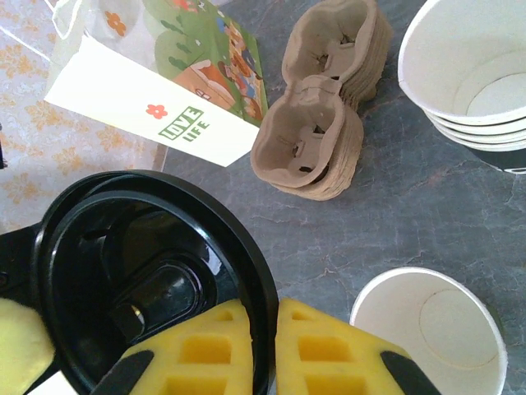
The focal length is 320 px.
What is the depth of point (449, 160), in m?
0.304
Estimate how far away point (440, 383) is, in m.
0.267
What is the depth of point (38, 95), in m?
0.588
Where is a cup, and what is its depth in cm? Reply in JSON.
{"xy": [415, 308], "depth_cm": 28.3}
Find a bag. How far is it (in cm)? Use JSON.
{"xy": [121, 53], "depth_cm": 31.6}
